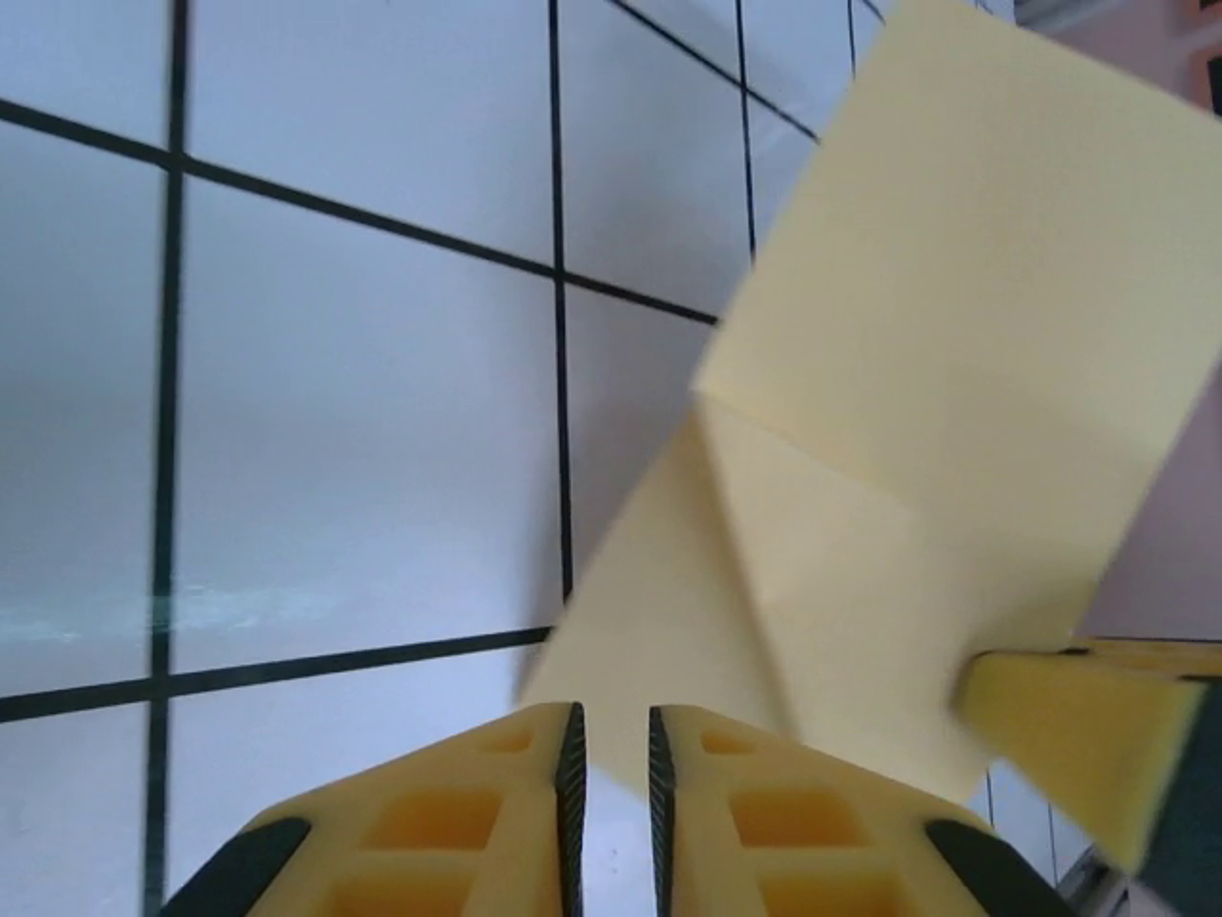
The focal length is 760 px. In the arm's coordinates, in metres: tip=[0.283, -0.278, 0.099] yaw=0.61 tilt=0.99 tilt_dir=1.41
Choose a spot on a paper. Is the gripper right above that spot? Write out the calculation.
Paper: at (917, 381)
Going straight down, the gripper lands at: (304, 683)
Error right in the picture ≈ 0.082 m
Error up in the picture ≈ 0.062 m
Picture right, in the arm's axes = (cos(yaw), sin(yaw)) = (cos(0.61), sin(0.61)) = (0.820, 0.573)
Picture up, in the arm's axes = (-sin(yaw), cos(yaw)) = (-0.573, 0.820)
Move = error right · picture right + error up · picture up = 0.082 · (0.820, 0.573) + 0.062 · (-0.573, 0.820) = (0.032, 0.098) m
Target = tip + move = (0.283, -0.278) + (0.032, 0.098) = (0.315, -0.180) m
Length of the move = √(0.032² + 0.098²) = 0.103 m
Lined up (within 0.02 m)? 0.103 ≥ 0.02, so no
